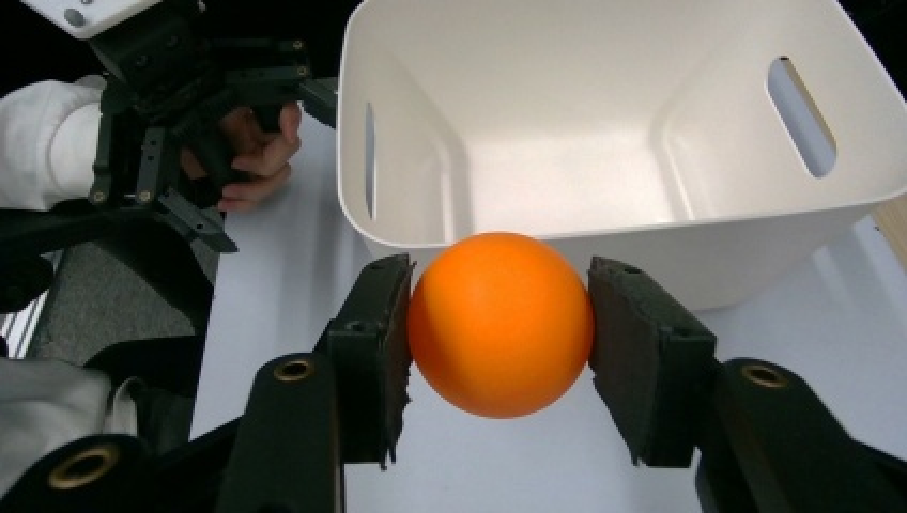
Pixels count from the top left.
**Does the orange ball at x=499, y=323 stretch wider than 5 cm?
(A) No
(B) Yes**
A

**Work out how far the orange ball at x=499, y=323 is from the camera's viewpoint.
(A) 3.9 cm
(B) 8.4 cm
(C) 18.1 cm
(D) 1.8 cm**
B

